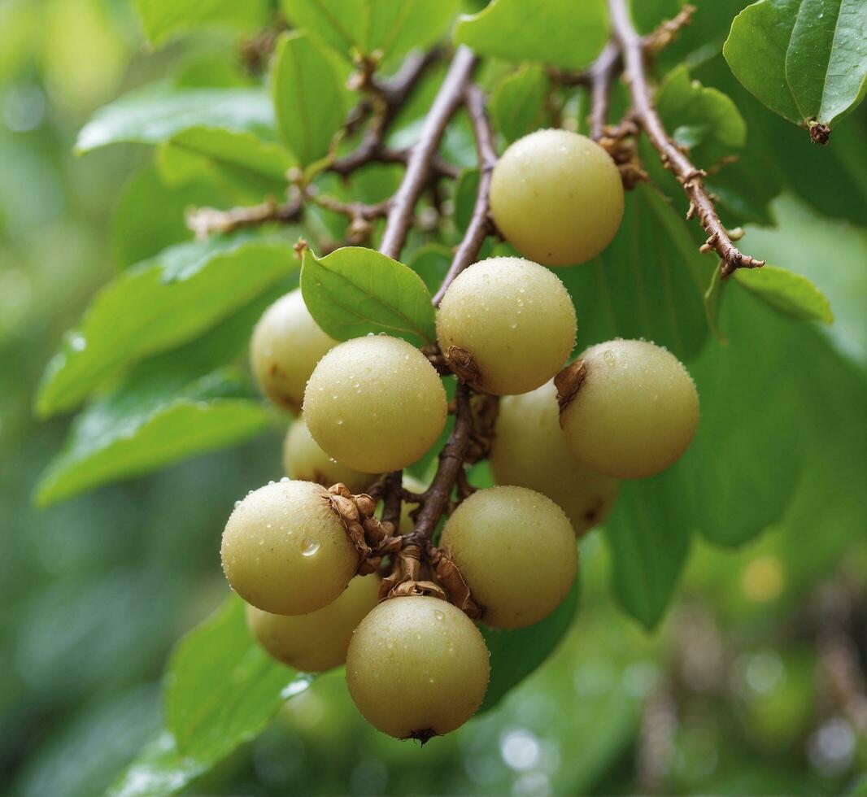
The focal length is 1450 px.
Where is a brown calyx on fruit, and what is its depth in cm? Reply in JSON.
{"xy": [569, 383], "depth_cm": 24.4}
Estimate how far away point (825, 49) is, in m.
0.239
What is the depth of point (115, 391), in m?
0.343
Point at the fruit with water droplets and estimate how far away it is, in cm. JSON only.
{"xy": [417, 667], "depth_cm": 21.7}
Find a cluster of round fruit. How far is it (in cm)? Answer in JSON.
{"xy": [407, 417], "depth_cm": 22.7}
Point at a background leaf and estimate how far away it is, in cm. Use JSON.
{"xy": [162, 308], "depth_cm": 32.6}
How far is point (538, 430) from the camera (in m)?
0.256
